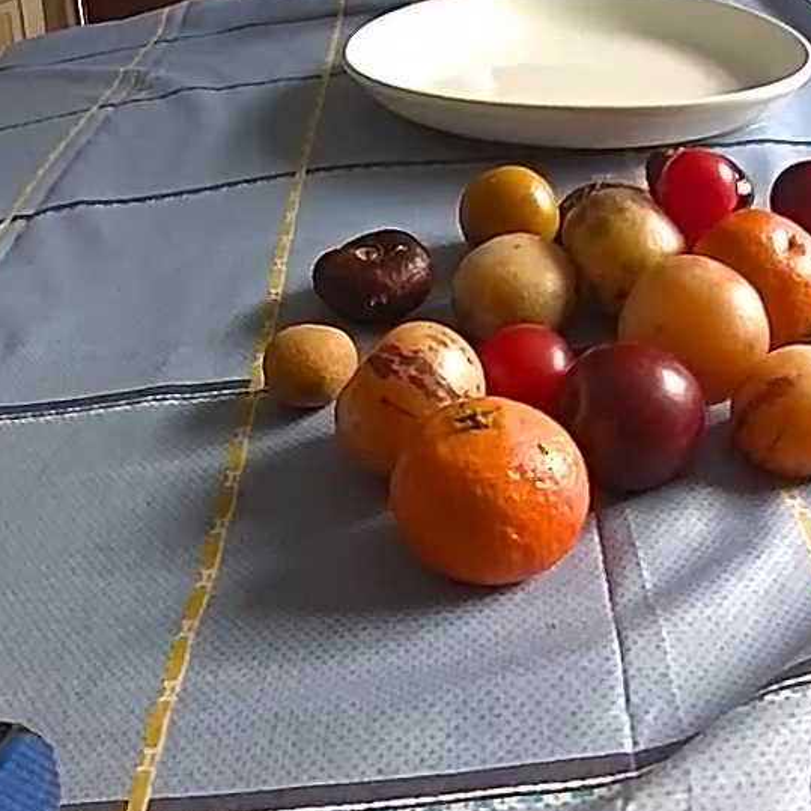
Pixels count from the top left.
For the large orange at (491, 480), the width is 1.7 inches.
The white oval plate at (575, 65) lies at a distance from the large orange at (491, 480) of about 15.8 inches.
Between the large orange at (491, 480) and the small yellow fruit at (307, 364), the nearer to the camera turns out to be the large orange.
